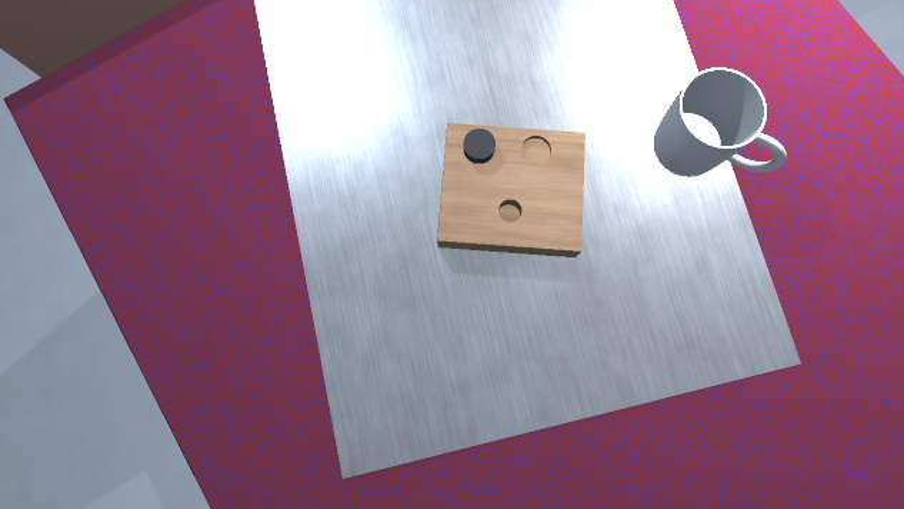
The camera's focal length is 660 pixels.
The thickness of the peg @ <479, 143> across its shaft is 31 millimeters.
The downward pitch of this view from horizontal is 80 deg.
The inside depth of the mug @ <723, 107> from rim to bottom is 92 millimeters.
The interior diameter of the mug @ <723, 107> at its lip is 73 millimeters.
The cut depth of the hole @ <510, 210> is 21 millimeters.
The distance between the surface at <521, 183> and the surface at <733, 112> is 217 millimeters.
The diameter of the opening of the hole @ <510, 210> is 23 millimeters.
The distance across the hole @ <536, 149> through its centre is 29 millimeters.
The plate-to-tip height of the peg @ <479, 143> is 16 millimeters.
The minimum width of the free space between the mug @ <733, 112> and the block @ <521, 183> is 73 millimeters.
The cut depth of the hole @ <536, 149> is 7 millimeters.
